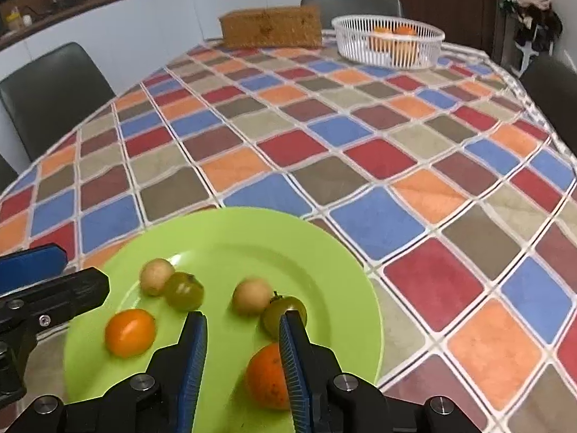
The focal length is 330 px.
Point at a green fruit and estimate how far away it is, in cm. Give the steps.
Pixel: (183, 291)
Opposite edges: (166, 283), (202, 301)
Span in pixels = √((202 - 166)² + (301 - 283)²) = 40 px
Real span ≈ 2.9 cm
Distance = focal length · real span / span in pixels = 330 · 2.9 / 40 = 23.9 cm
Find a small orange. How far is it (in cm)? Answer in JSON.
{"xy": [130, 332], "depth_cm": 20.0}
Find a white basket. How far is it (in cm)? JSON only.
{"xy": [401, 51], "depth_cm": 51.8}
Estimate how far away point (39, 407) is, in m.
0.061
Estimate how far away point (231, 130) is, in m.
0.430
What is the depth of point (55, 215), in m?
0.360
